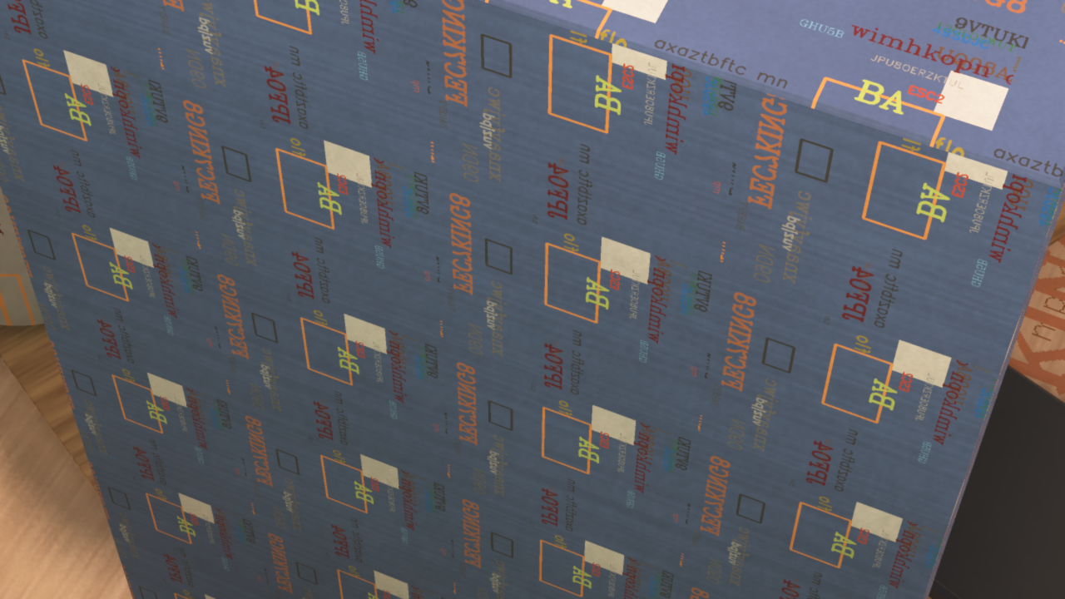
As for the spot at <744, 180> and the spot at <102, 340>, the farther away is the spot at <102, 340>.
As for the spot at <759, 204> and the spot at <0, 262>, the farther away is the spot at <0, 262>.
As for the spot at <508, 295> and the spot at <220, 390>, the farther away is the spot at <220, 390>.
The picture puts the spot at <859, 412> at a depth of 0.35 metres.
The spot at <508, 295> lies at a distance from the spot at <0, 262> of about 0.26 metres.
